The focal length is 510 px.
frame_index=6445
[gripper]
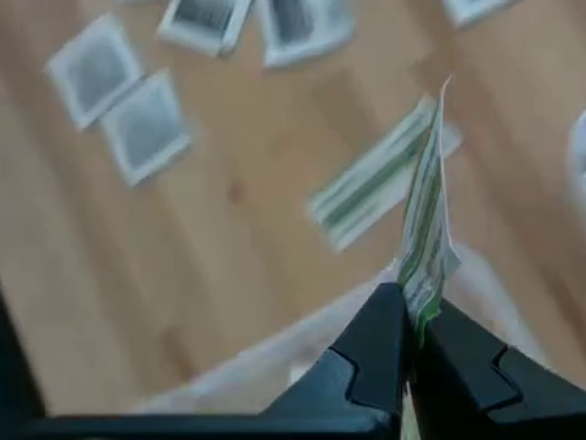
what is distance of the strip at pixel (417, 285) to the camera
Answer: 9.7 cm
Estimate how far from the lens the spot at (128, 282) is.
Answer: 32.8 cm
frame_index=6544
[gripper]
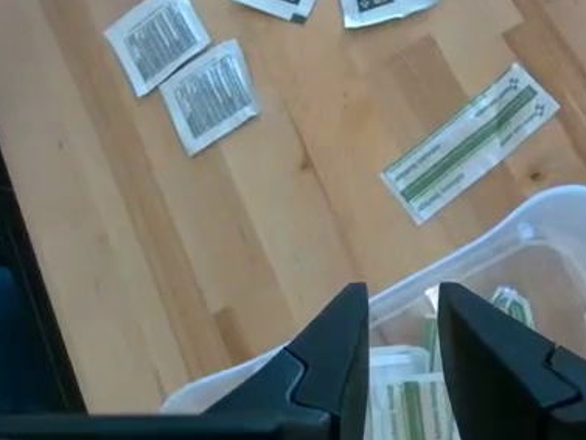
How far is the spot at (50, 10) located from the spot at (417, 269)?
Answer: 29.6 cm
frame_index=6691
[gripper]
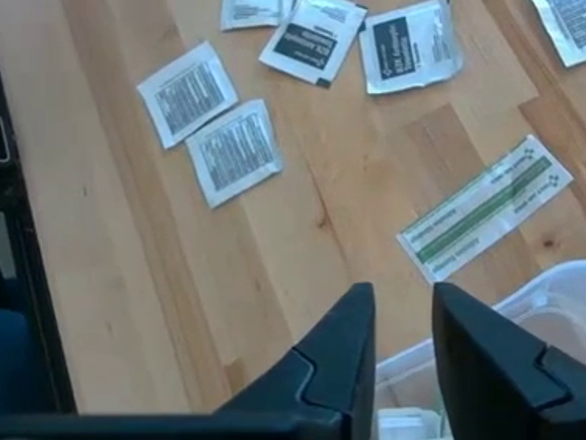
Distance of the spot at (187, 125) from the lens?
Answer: 33.2 cm
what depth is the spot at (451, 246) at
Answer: 25.5 cm
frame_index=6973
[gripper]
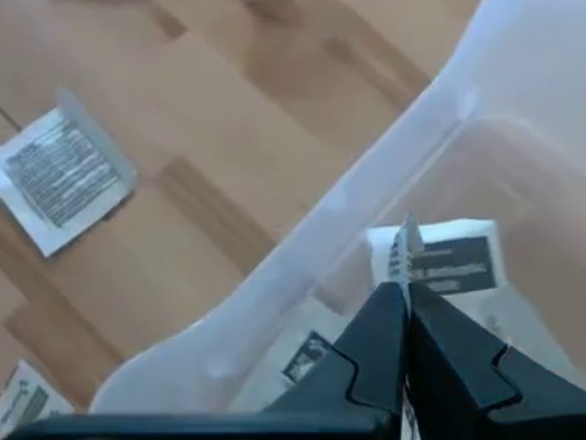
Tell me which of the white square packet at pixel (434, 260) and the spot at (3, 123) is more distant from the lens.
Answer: The spot at (3, 123)
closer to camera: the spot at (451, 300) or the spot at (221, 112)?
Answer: The spot at (451, 300)
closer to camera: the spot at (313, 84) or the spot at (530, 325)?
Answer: The spot at (530, 325)
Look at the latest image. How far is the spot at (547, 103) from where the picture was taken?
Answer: 21.1 cm
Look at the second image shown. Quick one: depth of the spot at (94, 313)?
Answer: 31.9 cm
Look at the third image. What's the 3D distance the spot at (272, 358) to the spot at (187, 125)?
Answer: 15.5 cm
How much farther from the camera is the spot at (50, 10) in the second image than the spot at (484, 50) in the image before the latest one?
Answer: 8.8 cm
